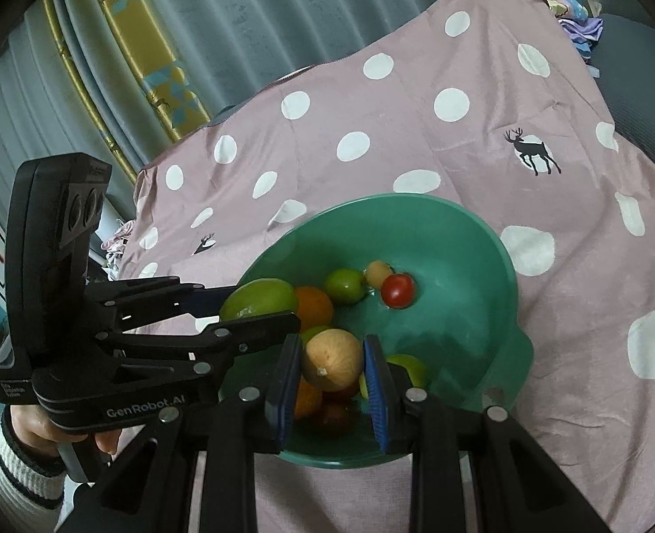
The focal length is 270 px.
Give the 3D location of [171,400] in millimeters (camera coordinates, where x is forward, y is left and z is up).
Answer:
(78, 58, -48)

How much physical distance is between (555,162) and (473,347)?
1.060 feet

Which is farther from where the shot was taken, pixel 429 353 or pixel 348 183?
pixel 348 183

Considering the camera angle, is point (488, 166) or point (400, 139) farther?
point (400, 139)

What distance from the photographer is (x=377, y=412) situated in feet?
0.249

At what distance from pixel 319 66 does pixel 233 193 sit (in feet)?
1.196

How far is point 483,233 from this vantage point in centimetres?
14.9

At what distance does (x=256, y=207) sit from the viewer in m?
0.504

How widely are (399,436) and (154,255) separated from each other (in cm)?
71.8

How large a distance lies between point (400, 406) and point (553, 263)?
0.225m

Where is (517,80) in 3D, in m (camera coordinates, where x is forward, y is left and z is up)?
(0.276, -0.303, 0.306)

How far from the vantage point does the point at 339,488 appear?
13.8 cm

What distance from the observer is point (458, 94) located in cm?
35.9

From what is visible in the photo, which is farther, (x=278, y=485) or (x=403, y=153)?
(x=403, y=153)

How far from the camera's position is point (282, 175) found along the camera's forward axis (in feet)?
1.748

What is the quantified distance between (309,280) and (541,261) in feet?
0.750

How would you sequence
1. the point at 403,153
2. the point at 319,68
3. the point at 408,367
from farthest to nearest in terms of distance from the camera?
the point at 319,68, the point at 403,153, the point at 408,367

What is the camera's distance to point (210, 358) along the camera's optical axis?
103 millimetres

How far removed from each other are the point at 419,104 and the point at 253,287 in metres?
0.452

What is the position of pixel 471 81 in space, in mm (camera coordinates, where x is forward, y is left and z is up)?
(335, -242, 321)

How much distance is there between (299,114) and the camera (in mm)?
523

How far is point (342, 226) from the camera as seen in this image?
9.73 inches

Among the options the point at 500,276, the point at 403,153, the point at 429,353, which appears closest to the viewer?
the point at 500,276
